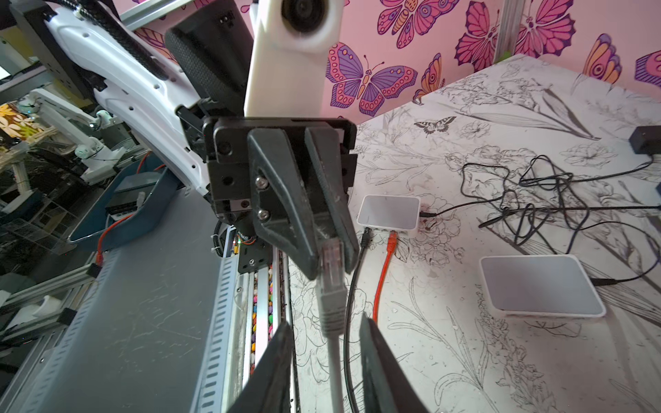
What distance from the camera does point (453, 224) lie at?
1.253 ft

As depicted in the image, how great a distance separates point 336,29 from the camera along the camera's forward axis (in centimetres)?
11.6

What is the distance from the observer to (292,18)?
0.11m

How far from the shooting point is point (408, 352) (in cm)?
29.4

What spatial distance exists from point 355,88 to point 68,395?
869 mm

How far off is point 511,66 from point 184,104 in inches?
29.49

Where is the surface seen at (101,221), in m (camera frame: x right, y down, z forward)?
(-0.663, 0.057, 0.694)

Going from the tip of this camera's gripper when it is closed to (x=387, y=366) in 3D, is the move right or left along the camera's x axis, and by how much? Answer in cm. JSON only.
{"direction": "right", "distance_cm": 2.0}

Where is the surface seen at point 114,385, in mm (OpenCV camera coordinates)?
(-354, 293, 394)

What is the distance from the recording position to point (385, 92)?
69.9cm

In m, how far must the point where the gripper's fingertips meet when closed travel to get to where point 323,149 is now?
0.08

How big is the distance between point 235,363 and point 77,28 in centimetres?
43.7

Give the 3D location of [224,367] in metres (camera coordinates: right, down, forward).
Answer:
(-0.152, 0.238, 0.354)

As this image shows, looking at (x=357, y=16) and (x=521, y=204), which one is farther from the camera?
(x=357, y=16)

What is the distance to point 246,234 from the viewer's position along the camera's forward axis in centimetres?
48.5

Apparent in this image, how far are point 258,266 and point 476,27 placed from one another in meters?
0.80

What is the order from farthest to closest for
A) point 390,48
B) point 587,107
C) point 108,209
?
point 108,209
point 390,48
point 587,107

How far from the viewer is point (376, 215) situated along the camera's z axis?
0.41m

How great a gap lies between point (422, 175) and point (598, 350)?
12.23 inches

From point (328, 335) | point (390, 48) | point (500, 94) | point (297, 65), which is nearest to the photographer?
point (328, 335)

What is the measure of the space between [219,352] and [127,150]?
3.890ft

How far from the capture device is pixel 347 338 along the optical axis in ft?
1.07

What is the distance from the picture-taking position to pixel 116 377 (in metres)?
0.40

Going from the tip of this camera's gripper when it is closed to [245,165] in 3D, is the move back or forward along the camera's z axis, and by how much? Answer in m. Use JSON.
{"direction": "forward", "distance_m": 0.053}

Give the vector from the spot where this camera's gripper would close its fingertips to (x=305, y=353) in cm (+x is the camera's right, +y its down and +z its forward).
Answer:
(-2.6, 15.4, 23.8)

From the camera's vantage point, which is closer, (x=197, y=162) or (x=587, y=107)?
(x=197, y=162)

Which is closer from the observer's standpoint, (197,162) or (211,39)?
(211,39)
